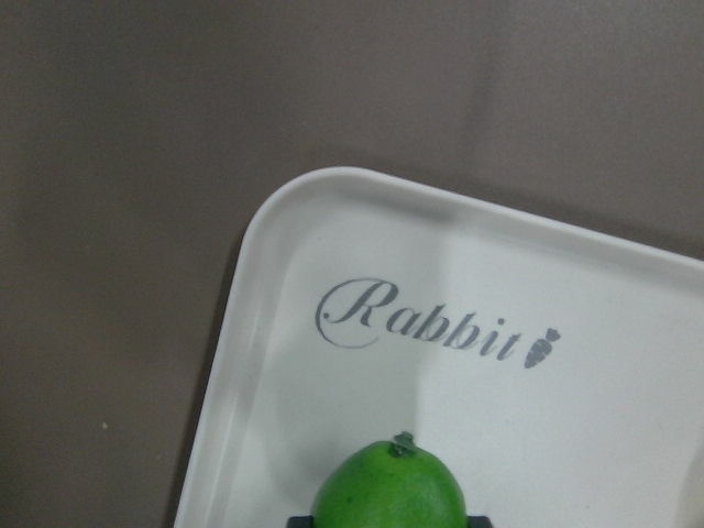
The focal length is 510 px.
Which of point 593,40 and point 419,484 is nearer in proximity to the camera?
point 419,484

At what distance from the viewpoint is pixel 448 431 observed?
191mm

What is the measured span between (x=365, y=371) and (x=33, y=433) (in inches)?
4.97

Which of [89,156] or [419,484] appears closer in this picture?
[419,484]

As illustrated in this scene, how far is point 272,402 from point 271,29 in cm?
13.2

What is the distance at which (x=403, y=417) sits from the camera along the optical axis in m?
0.19

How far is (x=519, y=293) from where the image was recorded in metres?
0.18

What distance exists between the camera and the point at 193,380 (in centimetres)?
18.9

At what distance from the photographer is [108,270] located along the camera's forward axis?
0.18m

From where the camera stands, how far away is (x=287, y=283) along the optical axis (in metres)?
0.18

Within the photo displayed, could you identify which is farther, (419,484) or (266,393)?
(266,393)

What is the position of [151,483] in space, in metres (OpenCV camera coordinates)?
(-0.076, 0.082, 0.193)

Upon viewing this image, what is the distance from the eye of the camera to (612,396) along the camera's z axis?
19.1cm

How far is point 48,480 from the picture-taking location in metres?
0.19

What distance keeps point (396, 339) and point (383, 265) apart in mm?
28

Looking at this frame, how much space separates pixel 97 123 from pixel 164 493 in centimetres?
13.8

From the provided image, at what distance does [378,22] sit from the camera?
0.17 m

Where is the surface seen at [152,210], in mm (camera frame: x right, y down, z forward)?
(-71, -20, 181)

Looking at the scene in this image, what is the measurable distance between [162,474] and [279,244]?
0.10 meters

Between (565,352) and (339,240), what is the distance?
0.305 ft

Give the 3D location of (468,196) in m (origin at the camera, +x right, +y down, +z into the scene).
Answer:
(0.041, -0.025, 0.182)
